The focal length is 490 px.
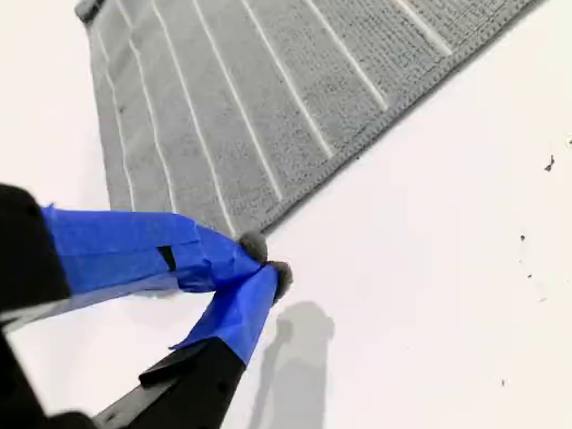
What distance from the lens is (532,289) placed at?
0.124 meters

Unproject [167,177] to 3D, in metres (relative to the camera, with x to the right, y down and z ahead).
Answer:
(-0.057, -0.018, 0.242)

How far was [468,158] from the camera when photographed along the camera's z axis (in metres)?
0.148

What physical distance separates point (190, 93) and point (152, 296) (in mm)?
102

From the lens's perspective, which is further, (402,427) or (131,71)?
(131,71)

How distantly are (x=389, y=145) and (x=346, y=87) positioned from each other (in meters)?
0.033

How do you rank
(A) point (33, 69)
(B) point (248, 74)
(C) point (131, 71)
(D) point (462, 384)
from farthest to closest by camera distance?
1. (A) point (33, 69)
2. (C) point (131, 71)
3. (B) point (248, 74)
4. (D) point (462, 384)

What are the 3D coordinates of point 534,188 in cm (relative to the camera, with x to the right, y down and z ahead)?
(6.8, -0.7, 13.2)

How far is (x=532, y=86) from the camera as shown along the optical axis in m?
0.142

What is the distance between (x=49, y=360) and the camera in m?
0.261

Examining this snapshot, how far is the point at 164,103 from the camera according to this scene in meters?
0.264

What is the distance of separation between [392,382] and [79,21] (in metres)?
0.340

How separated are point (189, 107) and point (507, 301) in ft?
0.583

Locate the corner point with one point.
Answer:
[250,229]

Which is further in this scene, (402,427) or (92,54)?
(92,54)

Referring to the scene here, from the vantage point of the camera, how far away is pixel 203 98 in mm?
242

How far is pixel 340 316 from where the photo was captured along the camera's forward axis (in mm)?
159

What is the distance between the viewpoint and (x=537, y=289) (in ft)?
0.405
